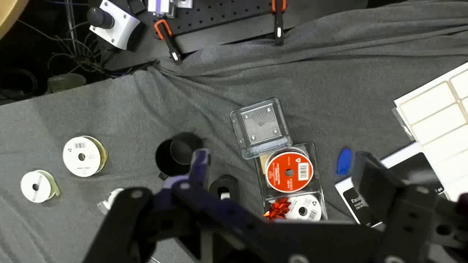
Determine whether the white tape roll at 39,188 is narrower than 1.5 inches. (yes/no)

No.

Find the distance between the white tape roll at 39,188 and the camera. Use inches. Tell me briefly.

From the lens, the white tape roll at 39,188 is about 27.5 inches away.

